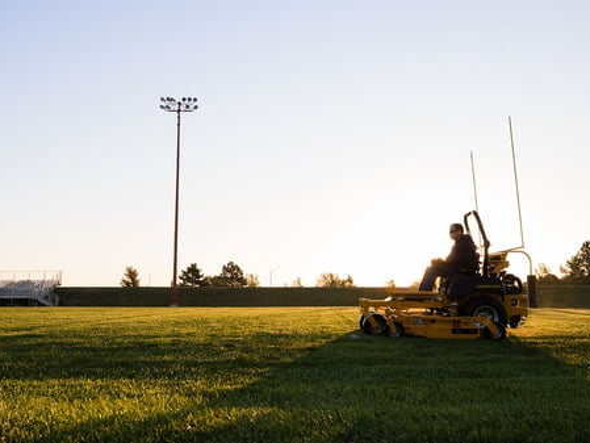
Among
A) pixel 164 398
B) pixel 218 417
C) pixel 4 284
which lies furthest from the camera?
pixel 4 284

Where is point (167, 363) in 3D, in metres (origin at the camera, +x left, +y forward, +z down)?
(1.74, 7.54, 1.95)

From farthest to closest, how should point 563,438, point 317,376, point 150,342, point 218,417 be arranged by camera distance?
point 150,342
point 317,376
point 218,417
point 563,438

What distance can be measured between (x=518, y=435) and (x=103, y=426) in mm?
2984

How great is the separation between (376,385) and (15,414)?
10.8 feet

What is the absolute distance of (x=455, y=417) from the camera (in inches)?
163

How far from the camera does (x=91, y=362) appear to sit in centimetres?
775

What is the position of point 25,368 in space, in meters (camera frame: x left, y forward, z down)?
(3.49, 7.25, 1.91)

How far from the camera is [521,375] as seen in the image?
6.20 meters

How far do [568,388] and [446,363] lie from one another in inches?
79.3

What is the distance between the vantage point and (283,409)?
4.57 metres

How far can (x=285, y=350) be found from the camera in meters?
8.79

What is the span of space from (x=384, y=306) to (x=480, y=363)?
450 cm

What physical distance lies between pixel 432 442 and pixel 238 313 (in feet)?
70.0

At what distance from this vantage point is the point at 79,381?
6122 mm

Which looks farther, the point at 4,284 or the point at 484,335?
the point at 4,284

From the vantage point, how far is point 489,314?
10681 millimetres

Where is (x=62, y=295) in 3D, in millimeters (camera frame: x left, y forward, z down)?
(27574, 66090, 8775)

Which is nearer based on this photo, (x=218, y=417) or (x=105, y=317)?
(x=218, y=417)

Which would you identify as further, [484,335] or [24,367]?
[484,335]

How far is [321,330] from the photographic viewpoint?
12.7m

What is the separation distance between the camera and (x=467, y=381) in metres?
5.79

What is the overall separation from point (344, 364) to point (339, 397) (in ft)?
7.14
